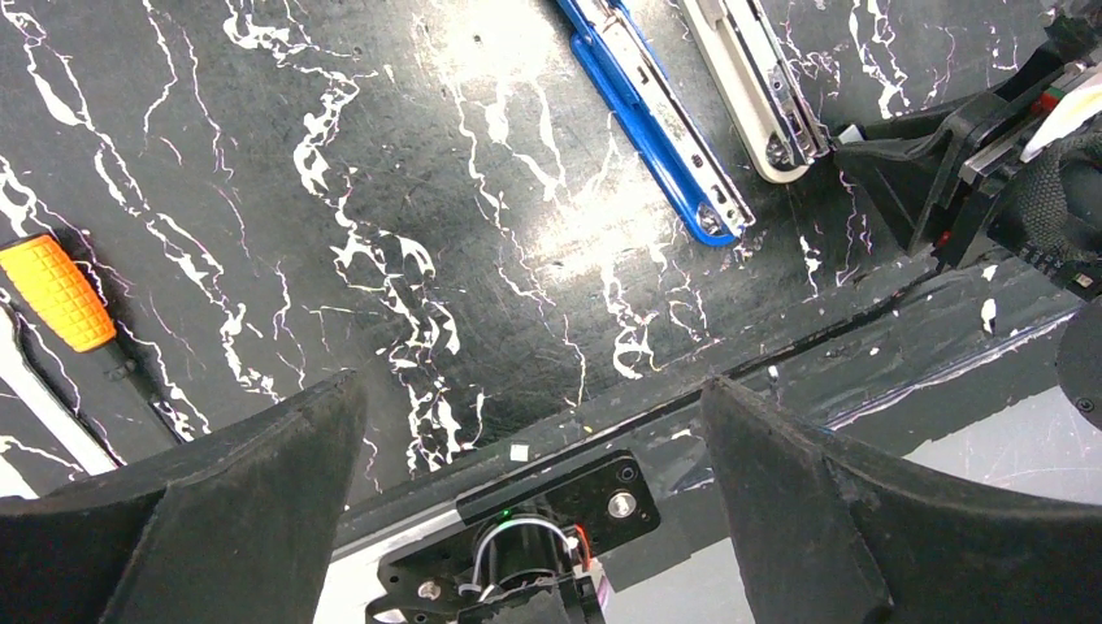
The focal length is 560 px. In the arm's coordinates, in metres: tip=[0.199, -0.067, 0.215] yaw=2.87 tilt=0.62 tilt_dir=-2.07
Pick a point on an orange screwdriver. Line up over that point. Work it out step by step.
Orange screwdriver: at (51, 285)
Going straight down, the gripper lands at: (484, 256)
Gap right in the picture ≈ -0.226 m
Gap up in the picture ≈ -0.005 m
Picture right, in the arm's axes = (cos(yaw), sin(yaw)) = (cos(2.87), sin(2.87)) = (-0.963, 0.268)
Picture up, in the arm's axes = (-sin(yaw), cos(yaw)) = (-0.268, -0.963)
Move = gap right × picture right + gap up × picture up = -0.226 × (-0.963, 0.268) + (-0.005) × (-0.268, -0.963) = (0.219, -0.056) m
Goal = tip + move = (0.199, -0.067) + (0.219, -0.056) = (0.418, -0.123) m
Length of the move = √(0.219² + (-0.056)²) = 0.226 m
Lined up to begin with (within 0.02 m)? 0.226 ≥ 0.02, so no
